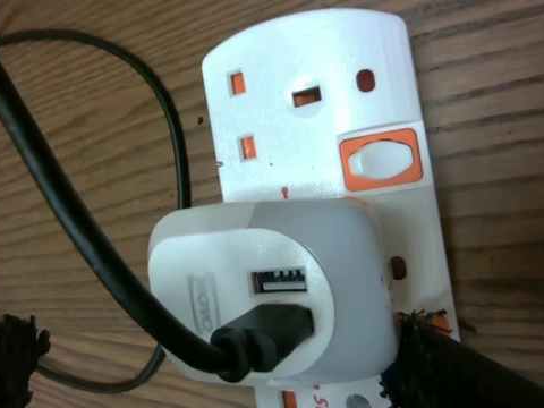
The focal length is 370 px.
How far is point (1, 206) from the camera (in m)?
0.238
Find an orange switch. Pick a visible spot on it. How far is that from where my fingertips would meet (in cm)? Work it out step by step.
Where the fingertips would meet: pixel (217, 337), depth ≈ 9.5 cm
Orange switch: pixel (380, 159), depth ≈ 10.5 cm
Ahead = object depth − fingertip depth = 10.5 − 9.5 = 1.0 cm
Right of the fingertips ≈ 4.7 cm
Down from the fingertips ≈ -4.7 cm
Distance = √(ahead² + right² + down²) = √(1.0² + 4.7² + (-4.7)²) = 6.7 cm
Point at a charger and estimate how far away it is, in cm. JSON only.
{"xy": [49, 170], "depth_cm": 5.7}
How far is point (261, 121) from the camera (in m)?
0.120
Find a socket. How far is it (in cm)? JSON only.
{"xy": [313, 51], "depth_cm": 11.0}
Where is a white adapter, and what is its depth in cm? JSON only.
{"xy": [346, 272], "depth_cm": 8.0}
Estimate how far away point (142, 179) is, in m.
0.180
